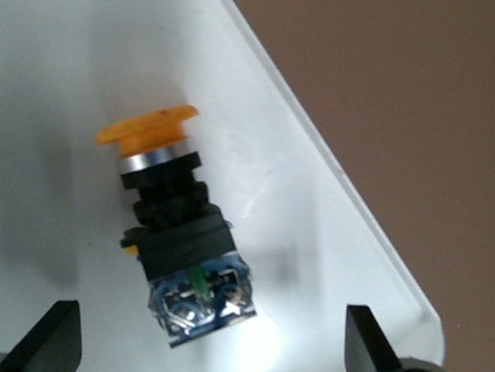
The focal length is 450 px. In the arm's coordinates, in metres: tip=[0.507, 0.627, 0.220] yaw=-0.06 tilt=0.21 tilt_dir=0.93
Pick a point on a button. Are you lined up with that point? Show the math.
Button: pixel (168, 219)
Going straight down, the gripper lands at: (217, 314)
Offset right in the image ≈ -0.017 m
Offset up in the image ≈ 0.035 m
Image right, in the arm's axes = (cos(yaw), sin(yaw)) = (cos(-0.06), sin(-0.06)) = (0.998, -0.060)
Image up, in the arm's axes = (-sin(yaw), cos(yaw)) = (0.060, 0.998)
Move = offset right × image right + offset up × image up = -0.017 × (0.998, -0.060) + 0.035 × (0.060, 0.998) = (-0.015, 0.036) m
Goal = tip + move = (0.507, 0.627) + (-0.015, 0.036) = (0.492, 0.663) m
Distance to move = √((-0.015)² + 0.036²) = 0.039 m
Lined up (within 0.02 m)? 0.039 ≥ 0.02, so no
